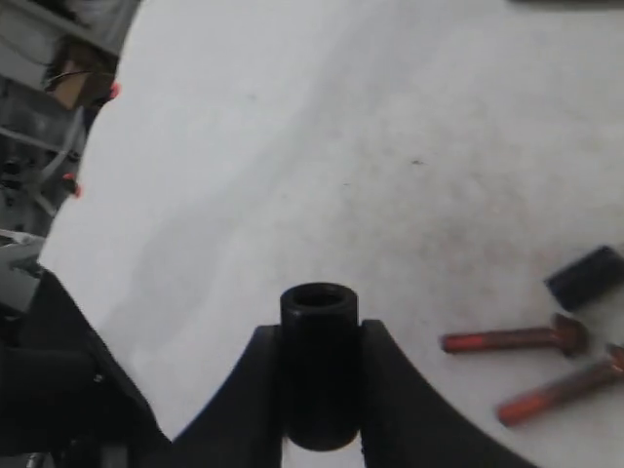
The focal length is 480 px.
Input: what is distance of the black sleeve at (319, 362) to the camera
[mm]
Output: About 105 mm from the camera.
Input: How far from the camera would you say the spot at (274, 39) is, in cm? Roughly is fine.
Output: Somewhere near 47 cm.
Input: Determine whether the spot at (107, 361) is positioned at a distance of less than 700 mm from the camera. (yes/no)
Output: yes
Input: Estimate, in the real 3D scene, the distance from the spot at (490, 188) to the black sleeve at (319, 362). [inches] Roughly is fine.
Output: ~8 in
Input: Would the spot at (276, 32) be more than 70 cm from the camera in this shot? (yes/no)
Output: no
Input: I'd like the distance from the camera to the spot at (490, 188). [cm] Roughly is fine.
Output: 28 cm or so.
